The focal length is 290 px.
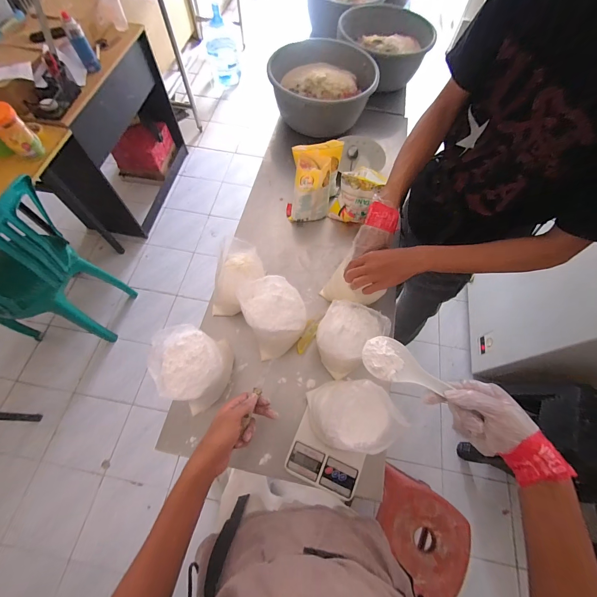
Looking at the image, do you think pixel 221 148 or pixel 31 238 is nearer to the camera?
pixel 31 238

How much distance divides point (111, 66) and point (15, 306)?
3.800 feet

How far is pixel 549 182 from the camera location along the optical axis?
488 mm

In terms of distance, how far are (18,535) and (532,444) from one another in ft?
6.06

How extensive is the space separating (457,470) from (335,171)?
143.5 centimetres

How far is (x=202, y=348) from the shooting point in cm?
55.7

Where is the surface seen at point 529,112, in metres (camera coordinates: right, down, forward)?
(0.390, -0.314, 0.487)

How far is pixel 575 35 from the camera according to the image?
0.41 m

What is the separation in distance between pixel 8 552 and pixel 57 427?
0.46 metres

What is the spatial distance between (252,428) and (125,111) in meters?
1.82

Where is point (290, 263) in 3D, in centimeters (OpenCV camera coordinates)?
(-2.2, -10.4, 84.5)

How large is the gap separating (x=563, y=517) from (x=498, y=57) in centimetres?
68.4

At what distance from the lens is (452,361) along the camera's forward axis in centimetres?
155.2

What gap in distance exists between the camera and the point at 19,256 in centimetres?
100.8

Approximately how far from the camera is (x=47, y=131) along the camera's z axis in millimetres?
1105

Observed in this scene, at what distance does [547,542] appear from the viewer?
327 mm

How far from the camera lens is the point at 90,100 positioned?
1.28 meters

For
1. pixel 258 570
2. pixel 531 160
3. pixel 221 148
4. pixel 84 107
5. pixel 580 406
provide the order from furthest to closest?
pixel 221 148
pixel 84 107
pixel 580 406
pixel 531 160
pixel 258 570

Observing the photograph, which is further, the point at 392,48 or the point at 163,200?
the point at 163,200

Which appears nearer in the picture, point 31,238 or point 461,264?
point 461,264

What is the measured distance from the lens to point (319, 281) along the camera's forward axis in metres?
0.81

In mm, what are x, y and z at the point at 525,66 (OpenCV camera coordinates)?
(372, -380, 472)

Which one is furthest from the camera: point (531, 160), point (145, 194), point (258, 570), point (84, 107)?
point (145, 194)
